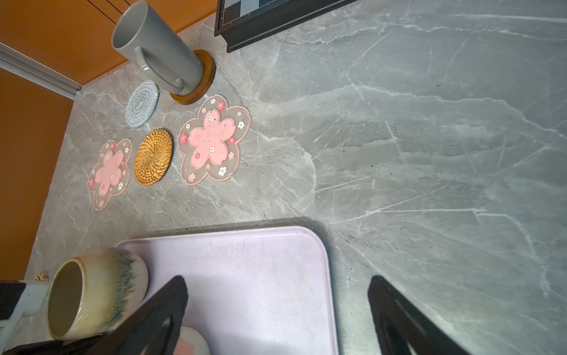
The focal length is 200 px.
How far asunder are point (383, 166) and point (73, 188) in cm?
67.7

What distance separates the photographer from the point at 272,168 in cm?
27.9

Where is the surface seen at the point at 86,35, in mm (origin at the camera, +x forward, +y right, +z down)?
(510, -491, -330)

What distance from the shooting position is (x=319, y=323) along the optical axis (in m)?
0.209

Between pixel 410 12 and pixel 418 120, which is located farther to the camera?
pixel 410 12

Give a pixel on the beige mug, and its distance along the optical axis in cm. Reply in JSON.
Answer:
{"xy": [95, 292], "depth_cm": 24.0}

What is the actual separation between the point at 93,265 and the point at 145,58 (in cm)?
27.6

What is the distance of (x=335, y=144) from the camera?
251 mm

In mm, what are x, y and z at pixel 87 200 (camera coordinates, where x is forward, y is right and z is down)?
(452, -432, 58)

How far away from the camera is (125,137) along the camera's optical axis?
451 millimetres

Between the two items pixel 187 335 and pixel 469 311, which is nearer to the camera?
pixel 469 311

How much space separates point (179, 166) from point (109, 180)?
0.203 metres

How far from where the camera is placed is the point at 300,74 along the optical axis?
298 millimetres

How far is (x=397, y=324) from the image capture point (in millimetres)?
74

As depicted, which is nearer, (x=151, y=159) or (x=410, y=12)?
(x=410, y=12)

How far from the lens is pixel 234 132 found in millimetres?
321

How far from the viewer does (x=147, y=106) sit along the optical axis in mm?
433

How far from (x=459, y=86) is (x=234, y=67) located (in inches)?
12.72
